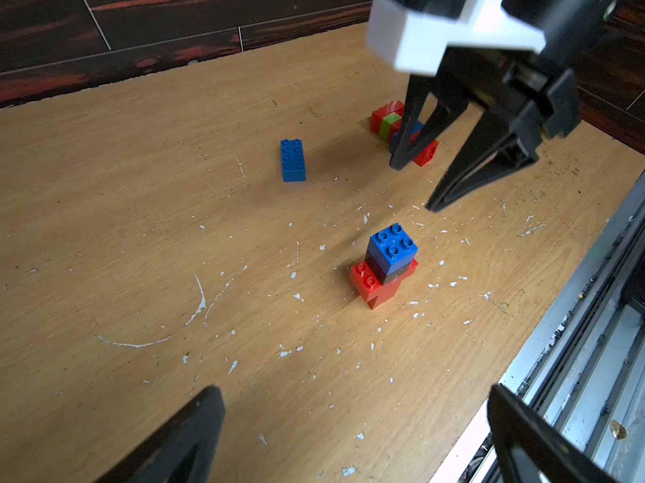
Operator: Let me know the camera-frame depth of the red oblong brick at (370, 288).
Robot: Estimated at 25.4cm.
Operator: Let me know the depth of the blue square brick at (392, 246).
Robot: Estimated at 22.9cm.
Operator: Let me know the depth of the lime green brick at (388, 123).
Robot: Estimated at 43.5cm.
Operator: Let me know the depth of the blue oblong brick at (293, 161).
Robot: Estimated at 39.1cm.
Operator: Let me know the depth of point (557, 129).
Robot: Estimated at 15.3cm.
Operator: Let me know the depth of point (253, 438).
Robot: Estimated at 23.8cm.
